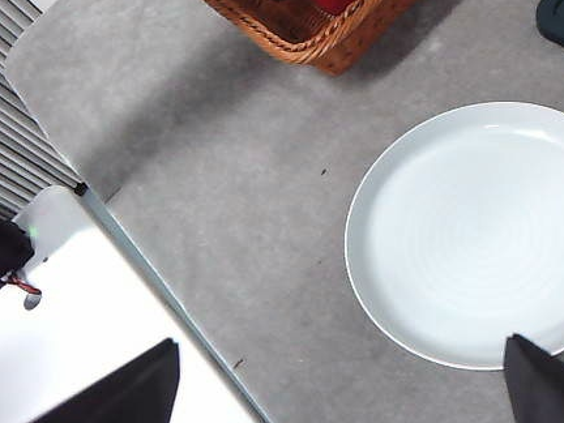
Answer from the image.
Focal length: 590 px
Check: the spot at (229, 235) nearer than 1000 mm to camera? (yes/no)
yes
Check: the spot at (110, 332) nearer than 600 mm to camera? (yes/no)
yes
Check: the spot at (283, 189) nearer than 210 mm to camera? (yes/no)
no
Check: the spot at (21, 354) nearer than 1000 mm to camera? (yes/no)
yes
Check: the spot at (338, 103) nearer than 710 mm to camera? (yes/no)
yes
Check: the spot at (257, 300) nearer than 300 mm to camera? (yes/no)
no
